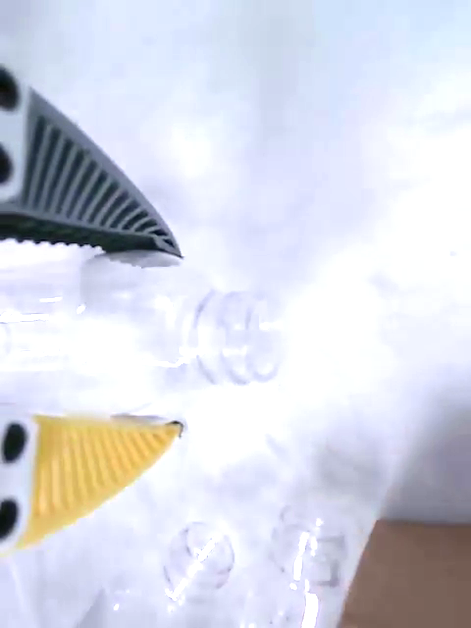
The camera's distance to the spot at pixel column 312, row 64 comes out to 14 cm.
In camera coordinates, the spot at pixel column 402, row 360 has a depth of 13 cm.
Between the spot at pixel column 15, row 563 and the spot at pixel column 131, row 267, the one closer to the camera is the spot at pixel column 131, row 267.
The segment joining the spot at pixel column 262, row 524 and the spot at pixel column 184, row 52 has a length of 17 cm.
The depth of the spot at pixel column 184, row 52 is 16 cm.
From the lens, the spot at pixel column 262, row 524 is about 15 cm away.
